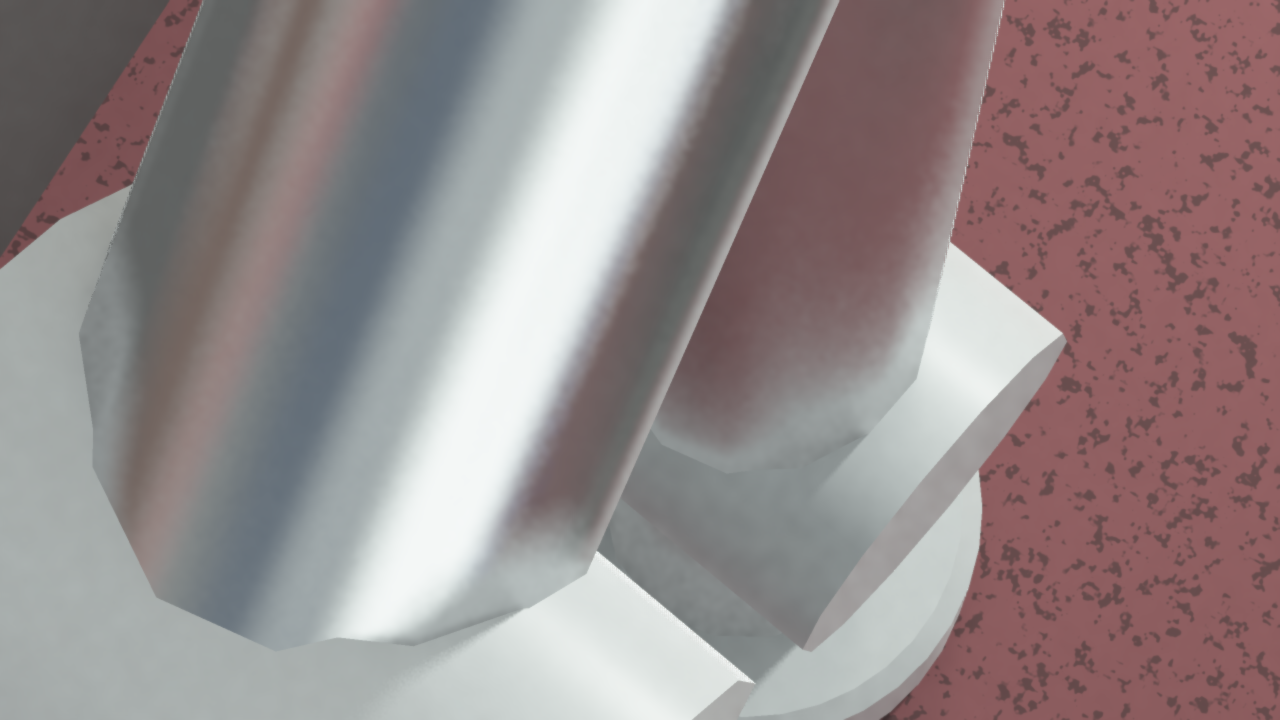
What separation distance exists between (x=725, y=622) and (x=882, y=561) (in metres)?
0.101

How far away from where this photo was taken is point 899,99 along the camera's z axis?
0.644 m

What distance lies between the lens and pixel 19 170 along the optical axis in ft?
3.332

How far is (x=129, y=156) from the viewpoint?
1.044 meters

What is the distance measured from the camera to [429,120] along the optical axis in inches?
17.65

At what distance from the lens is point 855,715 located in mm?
988

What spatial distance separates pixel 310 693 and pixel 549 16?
69 millimetres

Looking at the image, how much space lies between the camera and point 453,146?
1.472ft

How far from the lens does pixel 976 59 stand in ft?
2.158

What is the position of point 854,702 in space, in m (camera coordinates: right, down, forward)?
(0.041, 0.066, 0.985)

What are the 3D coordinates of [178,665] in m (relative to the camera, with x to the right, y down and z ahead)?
(-0.042, 0.028, 0.469)

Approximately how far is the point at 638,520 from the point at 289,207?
48.0 cm

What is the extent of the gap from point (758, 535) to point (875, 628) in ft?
0.456

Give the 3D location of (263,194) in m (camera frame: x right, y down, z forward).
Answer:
(-0.034, -0.015, 0.457)

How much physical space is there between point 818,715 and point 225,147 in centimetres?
53.7

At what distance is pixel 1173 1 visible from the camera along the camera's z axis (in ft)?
3.460

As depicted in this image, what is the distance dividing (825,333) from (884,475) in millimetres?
89

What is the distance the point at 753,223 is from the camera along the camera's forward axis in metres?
0.694
